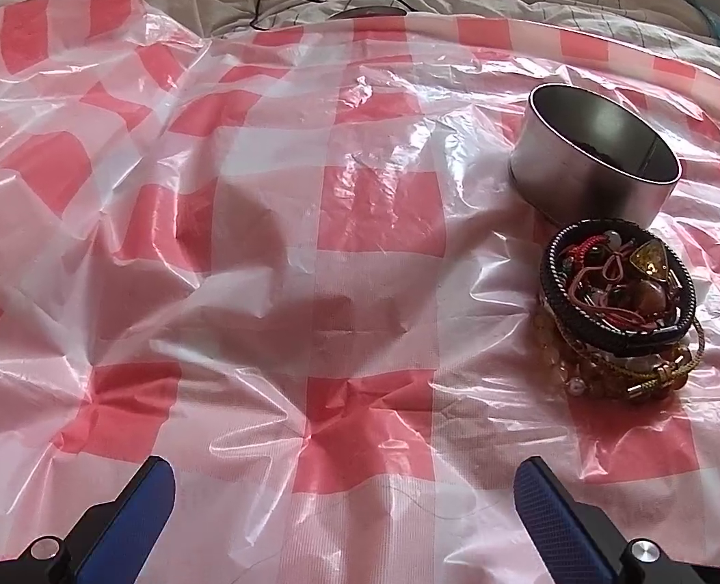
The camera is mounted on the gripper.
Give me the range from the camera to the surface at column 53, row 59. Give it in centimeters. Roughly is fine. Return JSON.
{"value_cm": 22}
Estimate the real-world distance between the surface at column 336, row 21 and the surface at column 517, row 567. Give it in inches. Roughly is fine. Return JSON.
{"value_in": 20}
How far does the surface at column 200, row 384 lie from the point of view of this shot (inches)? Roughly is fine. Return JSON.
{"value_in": 6}
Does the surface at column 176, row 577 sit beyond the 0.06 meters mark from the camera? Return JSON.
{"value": true}
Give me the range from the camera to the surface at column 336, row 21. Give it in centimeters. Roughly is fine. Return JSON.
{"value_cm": 42}
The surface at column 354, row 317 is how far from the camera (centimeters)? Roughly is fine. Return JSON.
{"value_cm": 17}
